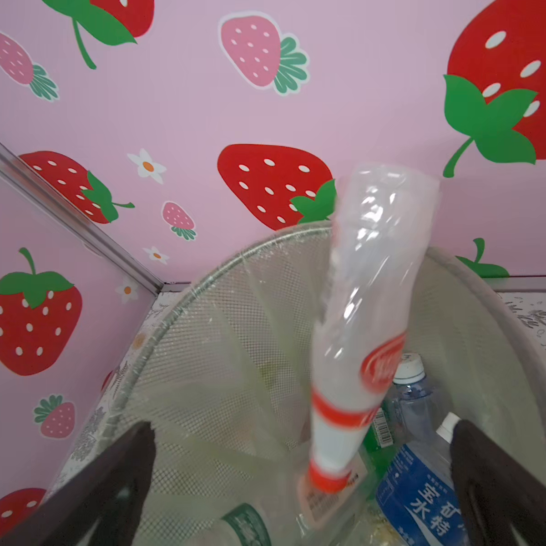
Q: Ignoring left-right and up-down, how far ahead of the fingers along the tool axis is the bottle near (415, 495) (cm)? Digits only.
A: 6.5
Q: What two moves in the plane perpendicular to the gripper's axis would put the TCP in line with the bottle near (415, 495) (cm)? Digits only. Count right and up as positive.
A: 8.3, -15.0
